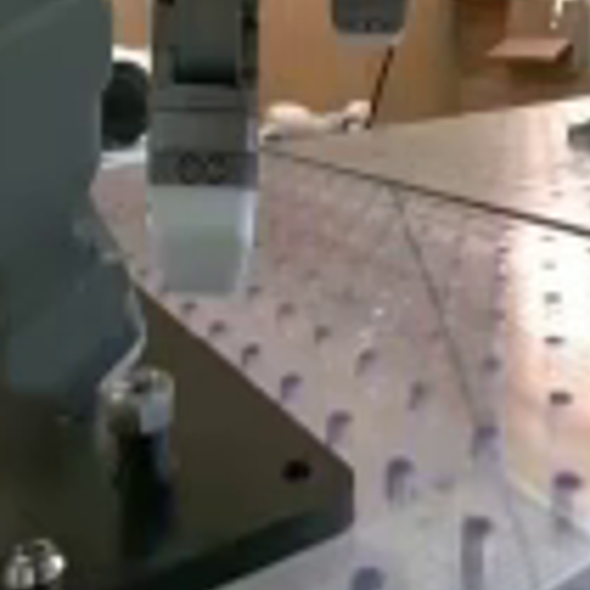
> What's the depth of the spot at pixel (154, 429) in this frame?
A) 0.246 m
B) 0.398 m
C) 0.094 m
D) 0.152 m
D
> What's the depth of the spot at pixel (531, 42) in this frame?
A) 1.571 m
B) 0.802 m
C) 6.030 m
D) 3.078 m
D
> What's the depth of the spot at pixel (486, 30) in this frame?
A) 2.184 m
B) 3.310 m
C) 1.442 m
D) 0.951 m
B
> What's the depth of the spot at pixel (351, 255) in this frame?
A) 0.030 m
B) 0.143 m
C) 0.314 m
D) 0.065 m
C
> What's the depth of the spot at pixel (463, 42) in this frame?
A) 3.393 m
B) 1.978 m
A
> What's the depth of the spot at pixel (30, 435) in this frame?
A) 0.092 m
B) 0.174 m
B
